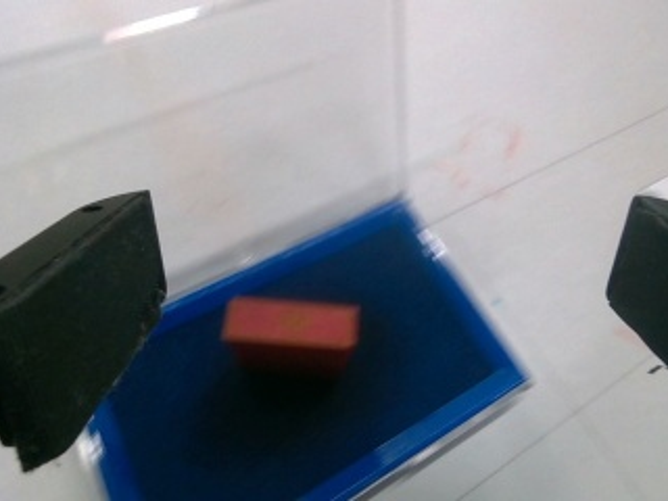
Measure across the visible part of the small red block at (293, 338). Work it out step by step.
Actual span ~ 3.4 cm
Edges: (221, 333), (357, 343)
Span in pixels = sqrt((357 - 221)**2 + (343 - 333)**2) = 136 px
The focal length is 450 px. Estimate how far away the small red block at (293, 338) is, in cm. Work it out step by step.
Distance from the camera = focal length * actual span / span in pixels = 450 * 3.4 / 136 = 11.2 cm
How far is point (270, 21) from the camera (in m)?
0.24
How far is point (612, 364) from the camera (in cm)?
17.9
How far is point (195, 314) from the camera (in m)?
0.15
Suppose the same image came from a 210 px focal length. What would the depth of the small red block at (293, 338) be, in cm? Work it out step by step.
Distance from the camera = focal length * actual span / span in pixels = 210 * 3.4 / 136 = 5.2 cm
